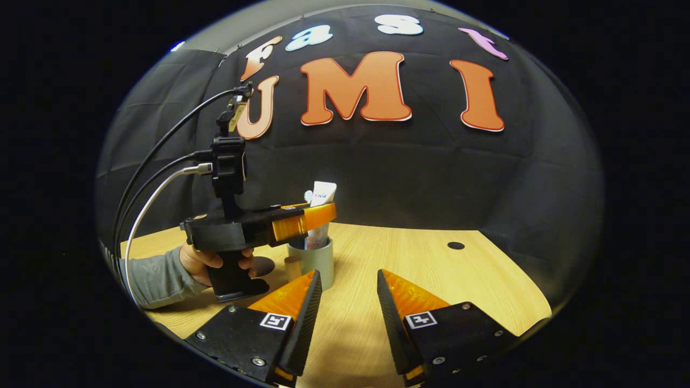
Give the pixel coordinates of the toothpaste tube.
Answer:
(322, 194)

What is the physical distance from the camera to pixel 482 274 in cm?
24.8

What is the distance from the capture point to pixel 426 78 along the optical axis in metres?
0.356

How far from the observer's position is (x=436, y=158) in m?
0.454

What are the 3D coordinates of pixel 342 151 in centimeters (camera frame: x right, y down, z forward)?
(-1.5, -17.7, 54.5)

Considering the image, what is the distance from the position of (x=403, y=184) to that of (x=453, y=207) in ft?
0.630

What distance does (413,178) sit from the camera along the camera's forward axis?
50.2 centimetres

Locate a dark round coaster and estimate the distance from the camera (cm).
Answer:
(262, 265), 33.2 cm

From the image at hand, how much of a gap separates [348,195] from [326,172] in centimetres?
11.9

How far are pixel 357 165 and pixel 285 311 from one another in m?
0.515

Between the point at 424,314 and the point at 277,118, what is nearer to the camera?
the point at 424,314

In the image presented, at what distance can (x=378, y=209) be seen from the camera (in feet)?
1.897

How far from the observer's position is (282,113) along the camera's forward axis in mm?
558

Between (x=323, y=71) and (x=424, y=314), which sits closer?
(x=424, y=314)

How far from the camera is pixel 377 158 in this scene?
0.518 meters

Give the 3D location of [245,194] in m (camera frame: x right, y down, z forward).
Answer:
(-0.515, -0.028, 0.777)

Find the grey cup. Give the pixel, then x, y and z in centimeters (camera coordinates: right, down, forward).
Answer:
(319, 262), at (-4.2, 11.4, 25.4)

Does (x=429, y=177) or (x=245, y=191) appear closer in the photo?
(x=429, y=177)

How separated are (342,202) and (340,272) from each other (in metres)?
0.324

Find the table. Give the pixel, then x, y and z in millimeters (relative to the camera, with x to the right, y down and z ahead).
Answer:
[409, 258], at (149, 159, 367)

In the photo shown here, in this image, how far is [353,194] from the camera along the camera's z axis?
23.13 inches
